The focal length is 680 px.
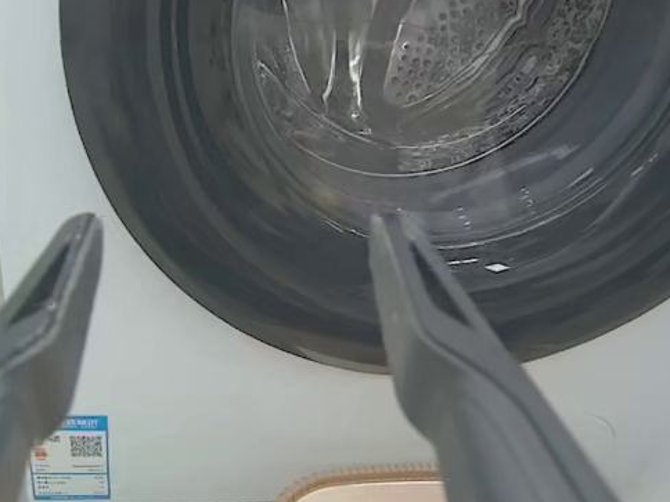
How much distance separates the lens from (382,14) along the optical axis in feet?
1.570

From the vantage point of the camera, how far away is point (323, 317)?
0.537 m

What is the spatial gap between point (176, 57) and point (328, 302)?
0.725ft

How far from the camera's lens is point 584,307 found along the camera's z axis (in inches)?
21.65

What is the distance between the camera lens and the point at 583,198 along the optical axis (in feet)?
1.729

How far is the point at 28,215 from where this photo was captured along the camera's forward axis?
471 mm

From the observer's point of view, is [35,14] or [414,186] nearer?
[35,14]

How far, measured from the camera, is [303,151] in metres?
0.498

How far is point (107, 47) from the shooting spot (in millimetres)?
394

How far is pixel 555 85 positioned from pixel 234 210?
260mm

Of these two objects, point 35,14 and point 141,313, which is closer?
point 35,14

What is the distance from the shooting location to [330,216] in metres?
0.516

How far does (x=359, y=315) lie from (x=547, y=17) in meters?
0.260

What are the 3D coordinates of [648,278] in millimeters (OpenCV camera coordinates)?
(232, 20, 542)

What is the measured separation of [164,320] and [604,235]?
0.343 meters

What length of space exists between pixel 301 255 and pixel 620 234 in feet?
0.770

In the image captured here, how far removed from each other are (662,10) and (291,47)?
25.4 cm

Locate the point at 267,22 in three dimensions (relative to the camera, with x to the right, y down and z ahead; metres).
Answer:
(-0.044, -0.154, 0.445)

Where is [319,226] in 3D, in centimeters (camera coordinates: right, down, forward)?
(-1.2, -1.9, 51.3)

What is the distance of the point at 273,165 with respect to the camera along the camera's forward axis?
0.487 meters
